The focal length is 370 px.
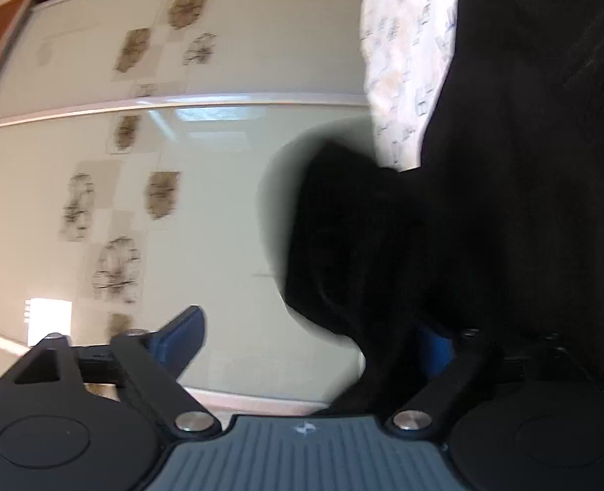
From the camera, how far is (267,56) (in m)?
0.99

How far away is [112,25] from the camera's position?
3.666ft

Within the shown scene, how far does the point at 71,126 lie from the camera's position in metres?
1.01

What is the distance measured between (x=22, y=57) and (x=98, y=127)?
808mm

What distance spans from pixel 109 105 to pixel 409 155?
106.3cm

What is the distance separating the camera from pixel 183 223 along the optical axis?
2.940 ft

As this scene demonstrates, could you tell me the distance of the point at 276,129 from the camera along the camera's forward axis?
921mm

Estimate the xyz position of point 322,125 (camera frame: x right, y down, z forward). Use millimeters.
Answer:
(52, -305, 913)

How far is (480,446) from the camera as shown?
4.9 centimetres

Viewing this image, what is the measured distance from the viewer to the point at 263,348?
0.82 m

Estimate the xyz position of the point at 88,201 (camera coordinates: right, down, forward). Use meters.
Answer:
(-0.618, -0.122, 0.941)

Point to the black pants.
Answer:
(558, 191)

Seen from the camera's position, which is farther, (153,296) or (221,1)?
(221,1)

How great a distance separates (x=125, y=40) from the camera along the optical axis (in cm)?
108.6

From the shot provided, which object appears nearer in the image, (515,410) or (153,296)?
(515,410)

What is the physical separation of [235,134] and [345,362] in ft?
2.06

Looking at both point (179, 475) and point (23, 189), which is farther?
point (23, 189)

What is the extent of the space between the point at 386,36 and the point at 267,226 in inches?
21.90
